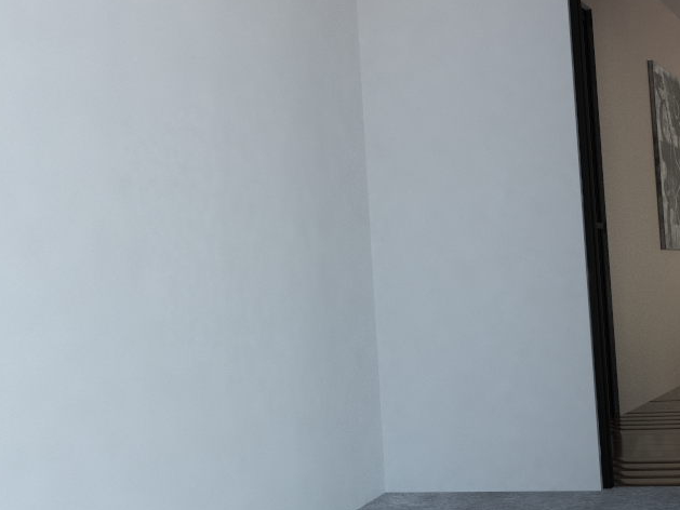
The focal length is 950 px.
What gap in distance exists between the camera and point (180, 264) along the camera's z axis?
236cm

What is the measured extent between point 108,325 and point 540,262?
1552mm

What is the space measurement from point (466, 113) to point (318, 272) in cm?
78

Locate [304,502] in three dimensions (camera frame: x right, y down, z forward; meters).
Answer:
(-0.10, 0.72, 2.83)

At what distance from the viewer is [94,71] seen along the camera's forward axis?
213 centimetres

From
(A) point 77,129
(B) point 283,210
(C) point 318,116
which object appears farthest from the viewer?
(C) point 318,116

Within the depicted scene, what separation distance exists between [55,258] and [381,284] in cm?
157

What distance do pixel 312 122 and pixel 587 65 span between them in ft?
7.25

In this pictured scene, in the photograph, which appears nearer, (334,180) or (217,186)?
(217,186)

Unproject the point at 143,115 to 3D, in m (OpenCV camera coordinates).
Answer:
(-0.44, -0.32, 2.27)

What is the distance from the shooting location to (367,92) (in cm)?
343

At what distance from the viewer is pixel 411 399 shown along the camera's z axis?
3340 millimetres

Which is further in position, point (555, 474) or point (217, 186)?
point (555, 474)

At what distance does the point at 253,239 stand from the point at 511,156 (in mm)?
1009

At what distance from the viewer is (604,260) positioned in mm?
4704

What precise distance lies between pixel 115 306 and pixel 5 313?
0.30m

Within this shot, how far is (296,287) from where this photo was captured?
113 inches

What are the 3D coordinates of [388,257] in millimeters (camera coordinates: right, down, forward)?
(172, 9, 3383)

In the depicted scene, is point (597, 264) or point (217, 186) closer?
point (217, 186)

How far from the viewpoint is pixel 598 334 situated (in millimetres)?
3092

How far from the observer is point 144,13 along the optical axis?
2.30m

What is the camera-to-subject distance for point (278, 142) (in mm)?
2843

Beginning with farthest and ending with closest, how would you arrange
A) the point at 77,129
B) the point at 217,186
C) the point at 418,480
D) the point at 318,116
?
the point at 418,480, the point at 318,116, the point at 217,186, the point at 77,129
